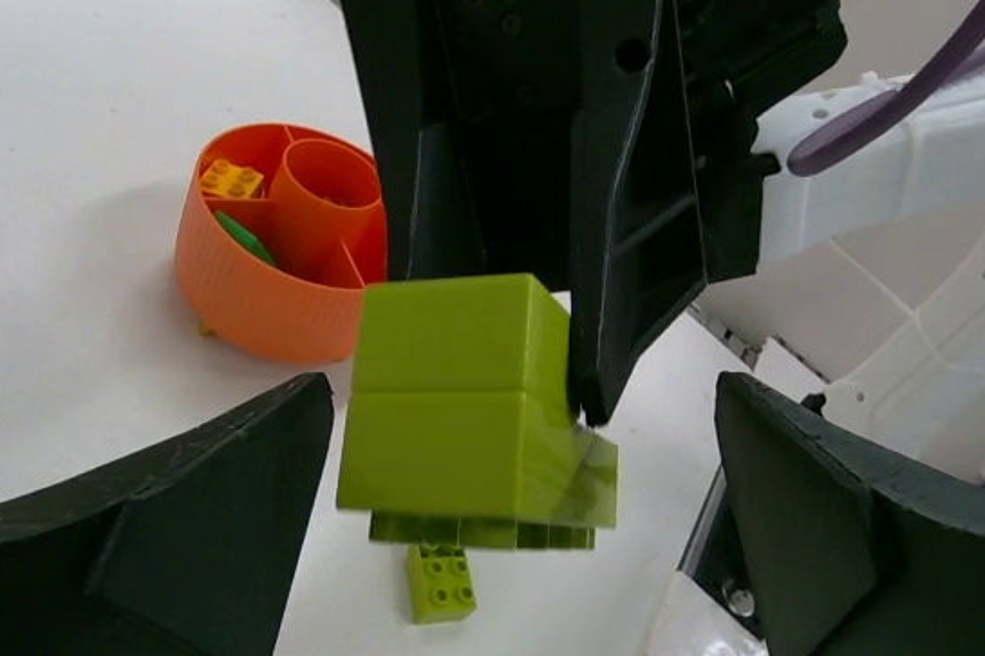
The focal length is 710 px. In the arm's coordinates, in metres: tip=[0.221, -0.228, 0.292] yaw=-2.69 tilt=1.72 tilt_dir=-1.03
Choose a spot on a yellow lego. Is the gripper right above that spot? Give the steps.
Yellow lego: at (225, 181)
Spot straight below the gripper: (517, 387)
Error right in the image: about -0.111 m
Error up in the image: about 0.276 m
Image right, in the arm's axes = (cos(yaw), sin(yaw)) = (cos(-2.69), sin(-2.69)) = (-0.900, -0.436)
Image up, in the arm's axes = (-sin(yaw), cos(yaw)) = (0.436, -0.900)
Move = error right * image right + error up * image up = -0.111 * (-0.900, -0.436) + 0.276 * (0.436, -0.900) = (0.220, -0.200) m
Target = tip + move = (0.221, -0.228) + (0.220, -0.200) = (0.441, -0.428) m
Length of the move = sqrt(0.220^2 + (-0.200)^2) = 0.297 m
Lined up (within 0.02 m)? 0.297 >= 0.02, so no
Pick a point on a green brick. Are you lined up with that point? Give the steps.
Green brick: at (441, 593)
Spot straight below the gripper: (517, 387)
Error right in the image: about 0.089 m (as if seen from straight overhead; perspective puts the point's pixel left of the landing spot)
Error up in the image: about 0.096 m (as if seen from straight overhead; perspective puts the point's pixel below the landing spot)
Image right, in the arm's axes = (cos(yaw), sin(yaw)) = (cos(-2.69), sin(-2.69)) = (-0.900, -0.436)
Image up, in the arm's axes = (-sin(yaw), cos(yaw)) = (0.436, -0.900)
Move = error right * image right + error up * image up = 0.089 * (-0.900, -0.436) + 0.096 * (0.436, -0.900) = (-0.038, -0.125) m
Target = tip + move = (0.221, -0.228) + (-0.038, -0.125) = (0.183, -0.353) m
Length of the move = sqrt((-0.038)^2 + (-0.125)^2) = 0.131 m
Lined up (within 0.02 m)? 0.131 >= 0.02, so no
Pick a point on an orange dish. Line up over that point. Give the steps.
Orange dish: at (317, 210)
Spot straight below the gripper: (517, 387)
Error right in the image: about -0.054 m
Error up in the image: about 0.248 m
Image right, in the arm's axes = (cos(yaw), sin(yaw)) = (cos(-2.69), sin(-2.69)) = (-0.900, -0.436)
Image up, in the arm's axes = (-sin(yaw), cos(yaw)) = (0.436, -0.900)
Move = error right * image right + error up * image up = -0.054 * (-0.900, -0.436) + 0.248 * (0.436, -0.900) = (0.157, -0.200) m
Target = tip + move = (0.221, -0.228) + (0.157, -0.200) = (0.378, -0.428) m
Length of the move = sqrt(0.157^2 + (-0.200)^2) = 0.254 m
Lined up before the move (within 0.02 m)? 0.254 >= 0.02, so no
